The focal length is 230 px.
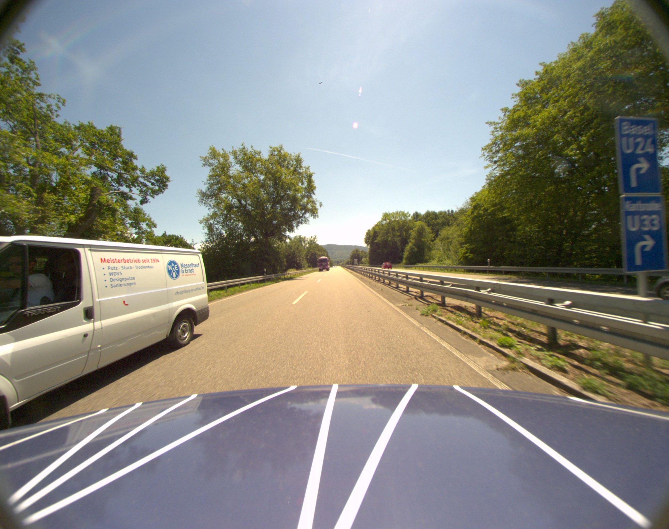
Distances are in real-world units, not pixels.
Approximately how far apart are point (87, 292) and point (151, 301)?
2.89 ft

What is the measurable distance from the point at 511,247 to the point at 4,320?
26.4 m

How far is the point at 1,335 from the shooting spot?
2.01 metres

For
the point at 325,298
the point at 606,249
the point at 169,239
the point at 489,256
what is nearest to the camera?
the point at 325,298

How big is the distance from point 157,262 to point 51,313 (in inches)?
57.8

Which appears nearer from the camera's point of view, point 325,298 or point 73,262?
point 73,262

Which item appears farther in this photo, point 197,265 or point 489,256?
point 489,256

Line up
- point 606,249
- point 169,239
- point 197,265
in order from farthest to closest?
point 169,239 → point 606,249 → point 197,265

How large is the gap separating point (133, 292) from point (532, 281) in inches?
768

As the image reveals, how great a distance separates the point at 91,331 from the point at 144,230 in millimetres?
27841

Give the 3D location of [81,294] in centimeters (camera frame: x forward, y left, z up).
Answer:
(308, 334, -35)

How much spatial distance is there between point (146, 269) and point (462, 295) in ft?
25.1

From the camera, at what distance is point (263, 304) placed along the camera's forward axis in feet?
33.7

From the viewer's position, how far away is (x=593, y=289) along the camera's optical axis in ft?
36.0

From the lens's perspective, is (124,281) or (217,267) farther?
(217,267)

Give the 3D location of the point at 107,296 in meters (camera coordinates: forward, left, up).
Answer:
(3.13, 3.04, -0.39)

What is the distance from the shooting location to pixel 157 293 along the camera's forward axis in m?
3.98

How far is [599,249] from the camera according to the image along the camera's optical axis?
15811 millimetres

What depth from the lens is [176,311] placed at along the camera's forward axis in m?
4.44

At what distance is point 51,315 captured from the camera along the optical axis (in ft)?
9.28

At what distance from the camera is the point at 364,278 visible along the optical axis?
24.4m

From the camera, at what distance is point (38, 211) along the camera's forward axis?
12188 millimetres

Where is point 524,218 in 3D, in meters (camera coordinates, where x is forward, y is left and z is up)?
(20.31, -16.30, 4.18)
